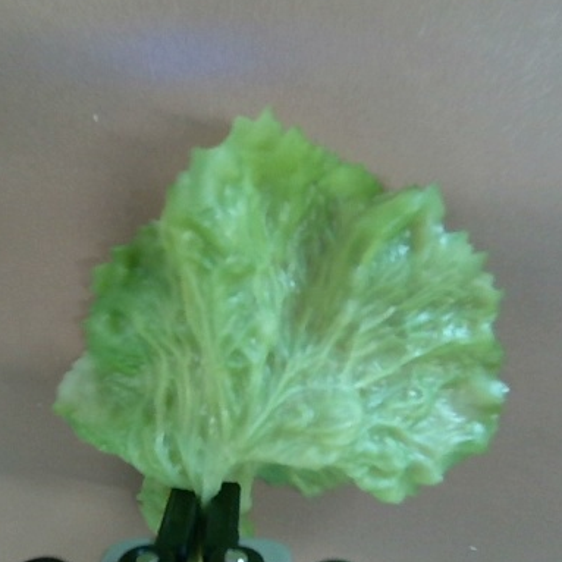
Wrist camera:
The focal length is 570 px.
What's the ruffled green lettuce leaf seen at column 286, row 354's width? About 10.2 centimeters.
Tell me the distance from the viewpoint to the ruffled green lettuce leaf seen at column 286, row 354. Estimated at 14.0 centimeters.
